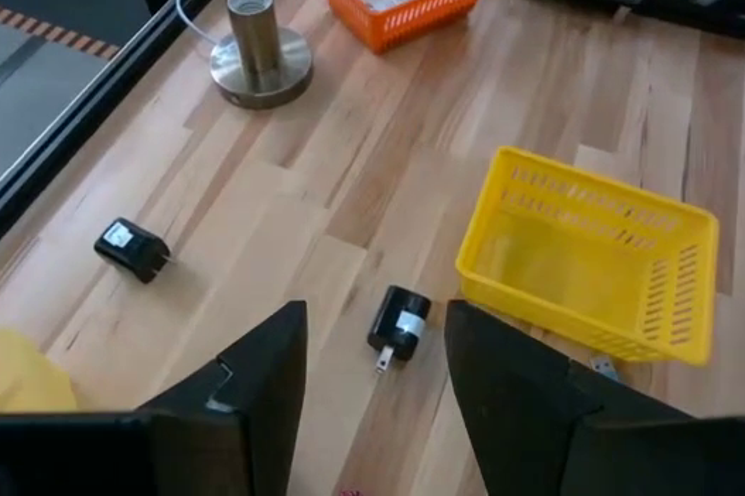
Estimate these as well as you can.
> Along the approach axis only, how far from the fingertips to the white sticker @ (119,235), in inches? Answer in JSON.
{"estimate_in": 8.7}
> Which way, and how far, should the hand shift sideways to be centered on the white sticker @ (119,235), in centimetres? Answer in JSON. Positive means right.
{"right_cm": -17.6}
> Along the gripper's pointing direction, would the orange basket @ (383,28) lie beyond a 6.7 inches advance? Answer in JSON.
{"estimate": true}
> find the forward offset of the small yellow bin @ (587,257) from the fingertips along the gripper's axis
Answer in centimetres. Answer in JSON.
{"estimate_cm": 24.2}
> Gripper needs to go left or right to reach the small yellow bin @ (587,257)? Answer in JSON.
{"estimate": "right"}
